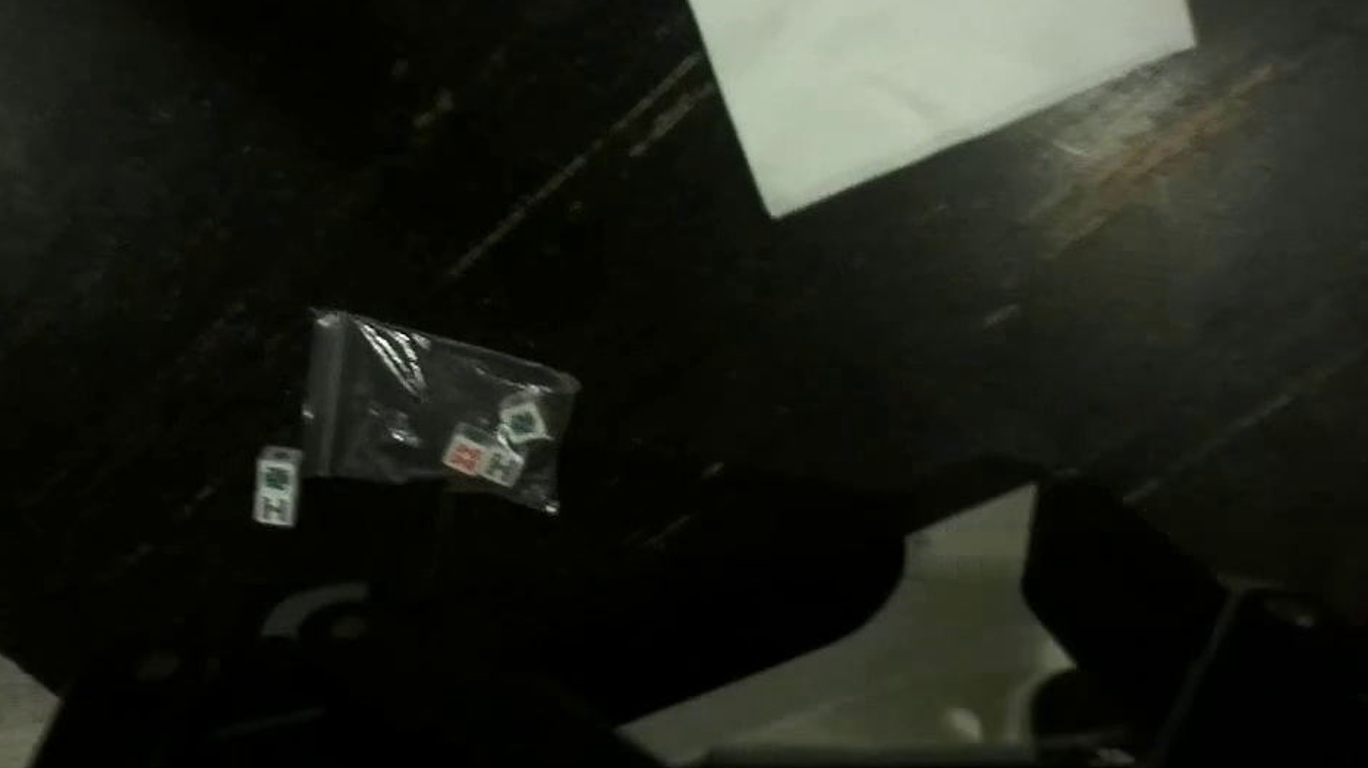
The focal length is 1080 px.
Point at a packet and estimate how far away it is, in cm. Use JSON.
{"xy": [443, 415], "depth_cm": 47.6}
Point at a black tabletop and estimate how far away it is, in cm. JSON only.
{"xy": [112, 217], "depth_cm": 45.3}
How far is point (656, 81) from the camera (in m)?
0.418
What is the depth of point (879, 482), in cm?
48.1
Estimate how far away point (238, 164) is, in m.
0.442
